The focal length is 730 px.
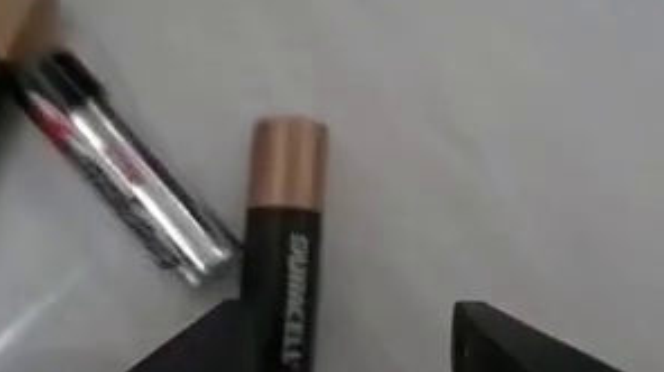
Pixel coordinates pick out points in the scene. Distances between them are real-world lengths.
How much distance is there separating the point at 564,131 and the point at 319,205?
0.05 m

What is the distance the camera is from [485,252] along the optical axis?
0.449ft

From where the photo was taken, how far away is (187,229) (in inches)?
4.80

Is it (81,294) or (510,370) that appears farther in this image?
(81,294)

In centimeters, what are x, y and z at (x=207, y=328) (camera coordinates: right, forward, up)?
(-1.6, 9.3, -1.8)

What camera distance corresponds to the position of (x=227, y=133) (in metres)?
0.14

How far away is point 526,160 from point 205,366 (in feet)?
0.27

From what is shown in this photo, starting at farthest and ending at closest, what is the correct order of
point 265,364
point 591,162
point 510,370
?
point 591,162
point 265,364
point 510,370

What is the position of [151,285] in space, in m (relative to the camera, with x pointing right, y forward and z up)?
(-0.033, 0.130, -0.018)

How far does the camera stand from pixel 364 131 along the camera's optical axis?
0.456ft

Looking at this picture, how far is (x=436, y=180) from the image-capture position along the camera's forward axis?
0.14m

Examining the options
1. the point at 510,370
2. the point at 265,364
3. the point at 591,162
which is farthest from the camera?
the point at 591,162

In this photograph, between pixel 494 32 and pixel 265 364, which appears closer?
pixel 265 364

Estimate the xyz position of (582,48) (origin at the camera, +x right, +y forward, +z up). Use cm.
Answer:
(4.8, 14.6, 2.7)

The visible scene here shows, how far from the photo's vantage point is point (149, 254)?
124mm

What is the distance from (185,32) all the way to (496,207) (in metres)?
0.07

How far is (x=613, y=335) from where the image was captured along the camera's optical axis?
136 millimetres

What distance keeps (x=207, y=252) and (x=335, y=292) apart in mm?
26

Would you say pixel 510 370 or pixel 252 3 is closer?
pixel 510 370

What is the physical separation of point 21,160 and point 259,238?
4.9cm

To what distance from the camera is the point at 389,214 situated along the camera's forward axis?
5.38 inches

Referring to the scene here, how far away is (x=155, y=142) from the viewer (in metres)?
0.14

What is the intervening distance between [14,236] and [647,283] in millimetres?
117
